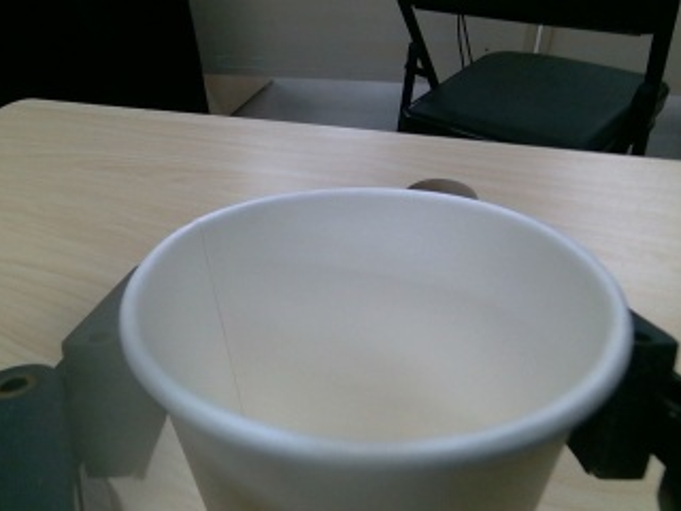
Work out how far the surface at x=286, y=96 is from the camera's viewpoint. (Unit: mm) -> 1996mm, roughly.
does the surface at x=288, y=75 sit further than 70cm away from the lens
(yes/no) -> yes
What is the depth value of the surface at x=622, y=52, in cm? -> It's 119.7cm away.
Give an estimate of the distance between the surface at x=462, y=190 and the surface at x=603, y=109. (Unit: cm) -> It comes to 66.7cm.
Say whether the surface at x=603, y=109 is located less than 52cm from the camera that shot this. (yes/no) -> no
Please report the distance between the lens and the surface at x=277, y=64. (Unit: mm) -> Roughly 1599mm.
